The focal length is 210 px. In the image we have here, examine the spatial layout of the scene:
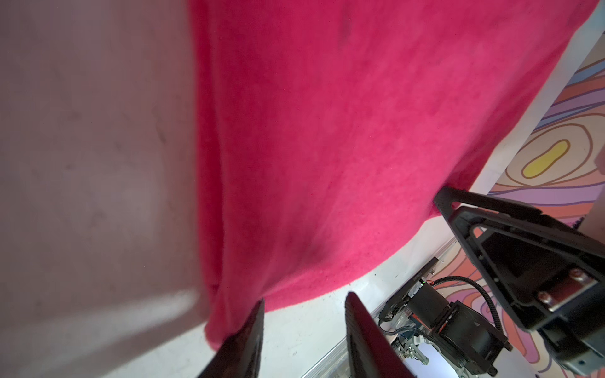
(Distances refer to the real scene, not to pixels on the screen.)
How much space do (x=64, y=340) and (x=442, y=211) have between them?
0.212 meters

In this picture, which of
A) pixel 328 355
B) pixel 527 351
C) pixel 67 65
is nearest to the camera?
pixel 67 65

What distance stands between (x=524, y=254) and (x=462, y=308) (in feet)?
0.982

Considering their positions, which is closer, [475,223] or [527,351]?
[475,223]

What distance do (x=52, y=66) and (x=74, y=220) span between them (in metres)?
0.027

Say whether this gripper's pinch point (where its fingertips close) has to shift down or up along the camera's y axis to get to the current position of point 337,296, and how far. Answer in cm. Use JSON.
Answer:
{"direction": "down", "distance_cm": 3.6}

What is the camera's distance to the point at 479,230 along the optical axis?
0.513ft

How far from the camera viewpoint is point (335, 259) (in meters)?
0.109

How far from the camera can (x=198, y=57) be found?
0.131 feet

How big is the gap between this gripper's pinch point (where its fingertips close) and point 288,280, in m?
0.013

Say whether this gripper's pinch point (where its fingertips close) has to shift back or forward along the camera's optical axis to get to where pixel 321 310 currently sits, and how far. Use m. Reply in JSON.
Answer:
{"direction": "forward", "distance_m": 0.075}

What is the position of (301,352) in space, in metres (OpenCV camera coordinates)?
(-0.002, 0.145, 0.196)

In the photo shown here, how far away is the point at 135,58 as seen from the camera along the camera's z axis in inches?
1.39

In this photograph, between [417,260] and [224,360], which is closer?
[224,360]

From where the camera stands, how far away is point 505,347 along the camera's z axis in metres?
0.332

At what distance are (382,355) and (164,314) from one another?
6.9 centimetres

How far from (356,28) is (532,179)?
2.263 feet

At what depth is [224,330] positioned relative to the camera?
7.3cm

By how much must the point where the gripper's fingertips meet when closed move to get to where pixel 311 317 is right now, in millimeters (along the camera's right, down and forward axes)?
(7, 44, 68)

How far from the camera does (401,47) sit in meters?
0.046

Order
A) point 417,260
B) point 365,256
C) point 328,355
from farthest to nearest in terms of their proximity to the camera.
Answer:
point 417,260, point 328,355, point 365,256

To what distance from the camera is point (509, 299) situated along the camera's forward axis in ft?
0.479

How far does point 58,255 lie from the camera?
43mm

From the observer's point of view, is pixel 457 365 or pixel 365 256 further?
pixel 457 365

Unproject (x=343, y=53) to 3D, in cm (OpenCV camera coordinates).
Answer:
(0.8, -2.5, 4.3)

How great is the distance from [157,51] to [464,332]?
0.494 metres

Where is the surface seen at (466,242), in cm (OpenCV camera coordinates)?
(11.8, 3.8, 15.3)
